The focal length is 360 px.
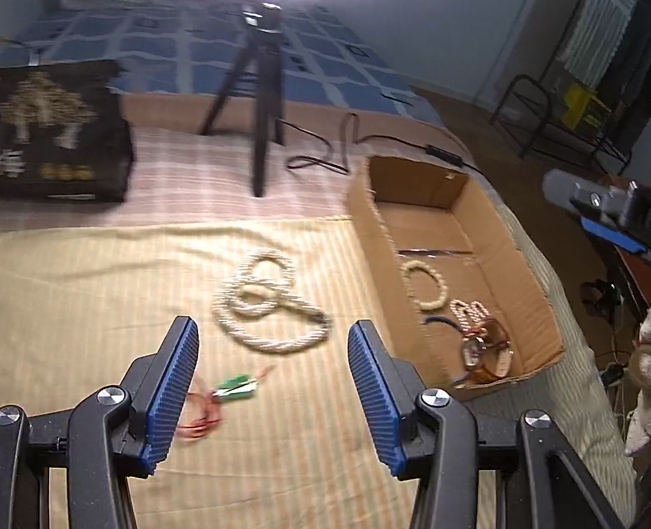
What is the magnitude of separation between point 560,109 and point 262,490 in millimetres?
2251

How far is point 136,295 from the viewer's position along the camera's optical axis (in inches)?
10.45

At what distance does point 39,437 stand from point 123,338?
206mm

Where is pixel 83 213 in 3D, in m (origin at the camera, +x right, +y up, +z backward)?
(-0.231, 0.046, -0.293)

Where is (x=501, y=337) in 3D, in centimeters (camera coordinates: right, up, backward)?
(17.8, -7.5, -33.2)

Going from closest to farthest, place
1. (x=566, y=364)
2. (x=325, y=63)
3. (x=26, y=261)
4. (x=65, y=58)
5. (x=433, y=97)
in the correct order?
1. (x=26, y=261)
2. (x=566, y=364)
3. (x=65, y=58)
4. (x=325, y=63)
5. (x=433, y=97)

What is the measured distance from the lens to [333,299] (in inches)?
13.00

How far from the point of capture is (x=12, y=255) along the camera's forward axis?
0.764ft

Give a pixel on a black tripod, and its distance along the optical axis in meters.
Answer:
[268,80], 0.333 meters

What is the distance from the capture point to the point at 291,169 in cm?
43.0

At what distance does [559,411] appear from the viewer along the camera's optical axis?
1.086ft

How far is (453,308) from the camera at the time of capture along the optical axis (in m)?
0.362

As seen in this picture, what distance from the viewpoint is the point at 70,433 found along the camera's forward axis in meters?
0.056

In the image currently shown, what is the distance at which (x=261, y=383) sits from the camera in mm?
261

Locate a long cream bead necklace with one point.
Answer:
(270, 302)

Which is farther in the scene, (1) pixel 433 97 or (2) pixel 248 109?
(1) pixel 433 97

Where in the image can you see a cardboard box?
(368,228)

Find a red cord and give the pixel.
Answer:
[232, 389]

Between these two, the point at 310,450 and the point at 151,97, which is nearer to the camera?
the point at 310,450

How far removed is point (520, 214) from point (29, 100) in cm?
149.3

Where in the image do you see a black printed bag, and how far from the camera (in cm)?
[28,133], 22.9 cm

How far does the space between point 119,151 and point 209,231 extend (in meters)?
0.113
